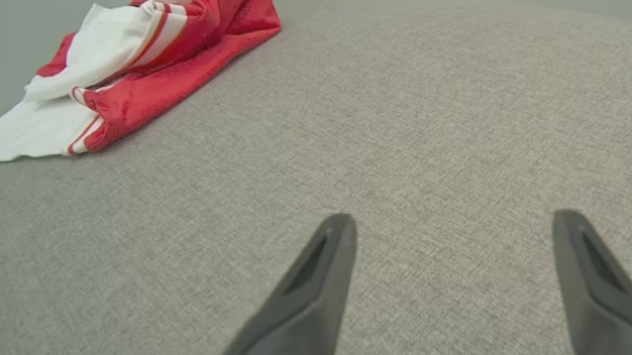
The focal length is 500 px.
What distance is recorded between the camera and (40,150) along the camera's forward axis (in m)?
0.366

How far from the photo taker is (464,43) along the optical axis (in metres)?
0.329

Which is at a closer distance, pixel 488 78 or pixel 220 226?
pixel 220 226

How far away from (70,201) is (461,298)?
9.26 inches

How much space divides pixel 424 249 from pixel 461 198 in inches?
1.25

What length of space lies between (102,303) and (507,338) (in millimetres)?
175

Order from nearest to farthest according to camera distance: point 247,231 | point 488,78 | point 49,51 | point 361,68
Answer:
point 247,231, point 488,78, point 361,68, point 49,51

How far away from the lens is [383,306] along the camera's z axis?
181 mm

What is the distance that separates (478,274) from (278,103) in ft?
0.621

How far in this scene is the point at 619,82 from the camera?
0.247 m

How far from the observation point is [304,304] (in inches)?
3.28

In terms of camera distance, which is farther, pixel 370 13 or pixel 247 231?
pixel 370 13

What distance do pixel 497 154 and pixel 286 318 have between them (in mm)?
172

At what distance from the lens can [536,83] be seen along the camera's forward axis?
10.51 inches

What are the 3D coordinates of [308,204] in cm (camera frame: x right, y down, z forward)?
(-0.3, 1.3, 24.1)

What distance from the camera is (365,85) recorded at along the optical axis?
315 mm

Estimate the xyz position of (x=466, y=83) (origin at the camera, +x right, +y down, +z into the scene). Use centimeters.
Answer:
(8.8, -5.6, 28.5)

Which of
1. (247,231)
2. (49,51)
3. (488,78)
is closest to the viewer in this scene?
(247,231)

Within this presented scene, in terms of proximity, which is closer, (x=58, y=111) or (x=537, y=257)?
(x=537, y=257)

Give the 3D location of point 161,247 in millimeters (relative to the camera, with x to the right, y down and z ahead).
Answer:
(-70, 33, 254)

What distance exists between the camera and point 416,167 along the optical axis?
0.774 feet

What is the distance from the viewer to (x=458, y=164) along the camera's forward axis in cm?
22.7

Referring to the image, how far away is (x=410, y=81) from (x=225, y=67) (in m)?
0.156
